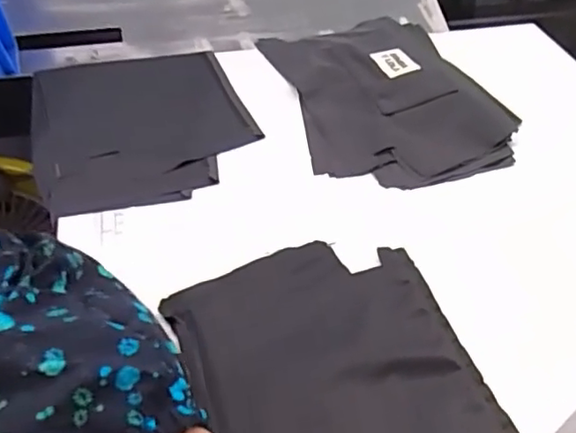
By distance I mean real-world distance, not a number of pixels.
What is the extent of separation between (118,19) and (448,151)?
49.0 centimetres

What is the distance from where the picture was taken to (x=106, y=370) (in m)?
0.263

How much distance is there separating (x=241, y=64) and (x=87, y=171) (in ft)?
0.674

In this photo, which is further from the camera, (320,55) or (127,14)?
(127,14)

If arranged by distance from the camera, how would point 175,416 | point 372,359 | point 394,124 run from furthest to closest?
point 394,124 > point 372,359 > point 175,416

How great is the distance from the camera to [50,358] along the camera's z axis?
0.268 metres

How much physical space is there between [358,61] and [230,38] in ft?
0.844

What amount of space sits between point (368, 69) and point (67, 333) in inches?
15.49

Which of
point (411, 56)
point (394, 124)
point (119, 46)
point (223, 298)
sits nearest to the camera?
point (223, 298)

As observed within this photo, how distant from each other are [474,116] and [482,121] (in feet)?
0.033

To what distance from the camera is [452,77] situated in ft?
1.801

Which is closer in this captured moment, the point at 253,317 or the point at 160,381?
the point at 160,381

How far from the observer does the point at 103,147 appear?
513 millimetres

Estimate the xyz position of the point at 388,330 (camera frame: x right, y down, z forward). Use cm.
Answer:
(6.5, 7.4, 36.0)

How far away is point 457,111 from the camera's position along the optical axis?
1.676 feet

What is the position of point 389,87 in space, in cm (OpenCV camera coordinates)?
(9.9, -12.5, 54.5)

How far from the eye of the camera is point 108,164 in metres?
0.495

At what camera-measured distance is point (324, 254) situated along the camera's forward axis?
412 millimetres

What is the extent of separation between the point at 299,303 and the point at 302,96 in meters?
0.243

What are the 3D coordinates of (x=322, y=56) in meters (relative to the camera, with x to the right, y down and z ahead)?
(0.038, -0.169, 0.604)

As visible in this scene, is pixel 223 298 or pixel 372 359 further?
pixel 223 298

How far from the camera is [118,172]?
19.01 inches

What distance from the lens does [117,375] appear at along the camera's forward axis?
0.265m
